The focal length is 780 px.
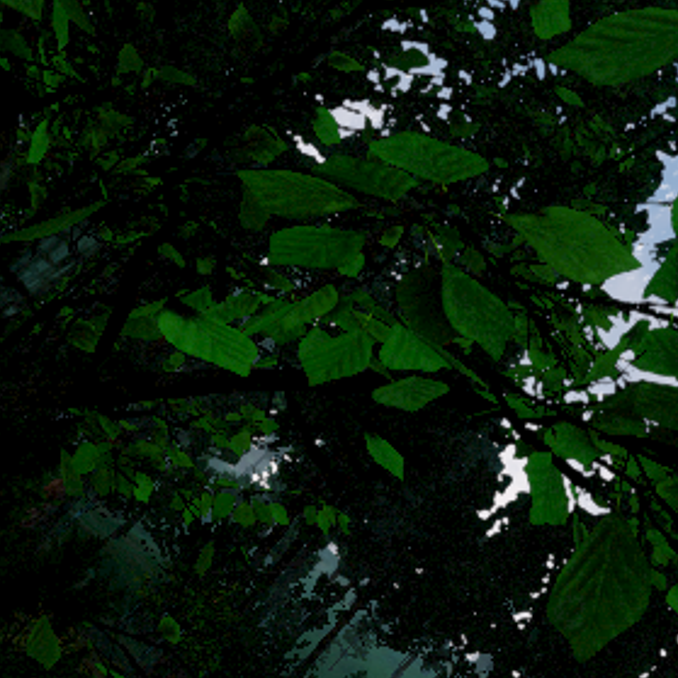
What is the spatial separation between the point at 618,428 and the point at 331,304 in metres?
2.18

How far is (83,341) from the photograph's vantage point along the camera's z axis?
4.56 m

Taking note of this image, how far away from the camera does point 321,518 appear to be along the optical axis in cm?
795

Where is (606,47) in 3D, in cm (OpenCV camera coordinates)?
(37, -40, 105)

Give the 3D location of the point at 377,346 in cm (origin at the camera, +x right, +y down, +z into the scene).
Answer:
(201, 32, 3748)

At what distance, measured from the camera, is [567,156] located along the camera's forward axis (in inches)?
290

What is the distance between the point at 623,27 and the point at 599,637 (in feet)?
5.31

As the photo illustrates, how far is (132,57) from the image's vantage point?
5549 mm

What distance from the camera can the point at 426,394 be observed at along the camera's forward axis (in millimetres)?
2553

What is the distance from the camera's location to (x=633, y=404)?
11.4 feet

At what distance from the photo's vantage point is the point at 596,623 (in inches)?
80.9

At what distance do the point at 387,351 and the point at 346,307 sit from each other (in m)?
0.25

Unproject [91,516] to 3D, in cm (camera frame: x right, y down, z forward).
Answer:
(-2093, 1511, 6784)

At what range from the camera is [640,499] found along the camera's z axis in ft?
15.6

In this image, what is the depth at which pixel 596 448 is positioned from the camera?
380cm

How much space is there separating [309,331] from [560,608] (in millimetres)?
1280

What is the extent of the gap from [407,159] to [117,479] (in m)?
5.73
